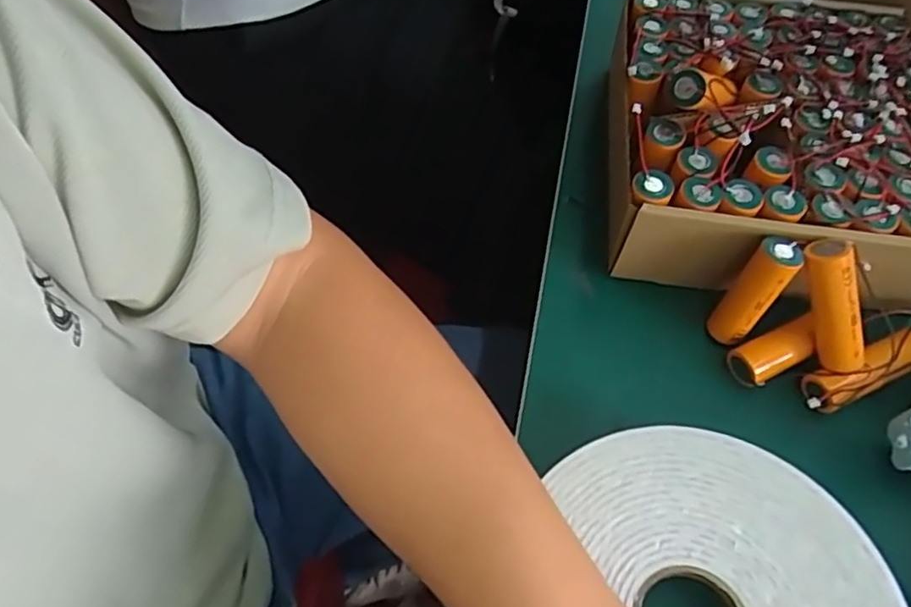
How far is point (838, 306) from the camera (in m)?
0.320
